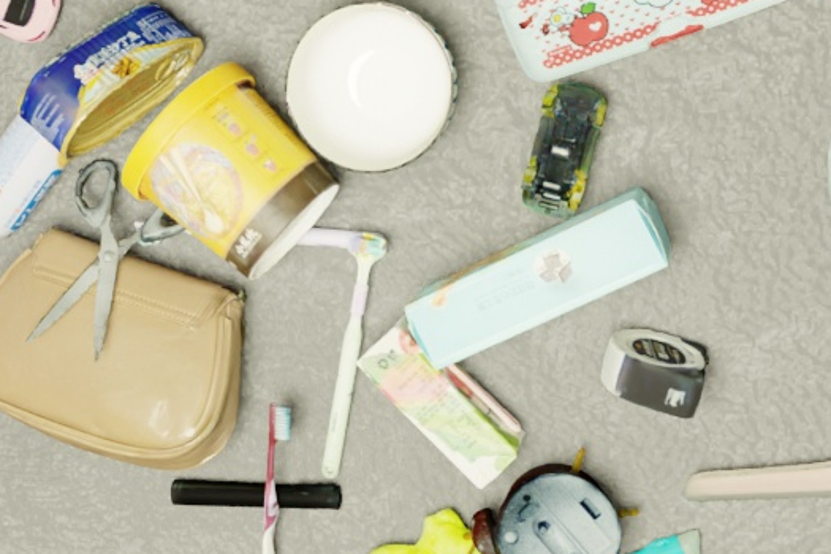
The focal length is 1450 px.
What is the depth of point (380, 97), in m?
0.969
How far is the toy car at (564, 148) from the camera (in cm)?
98.1
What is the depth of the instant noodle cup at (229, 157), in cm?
101.4
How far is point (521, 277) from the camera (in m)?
0.953
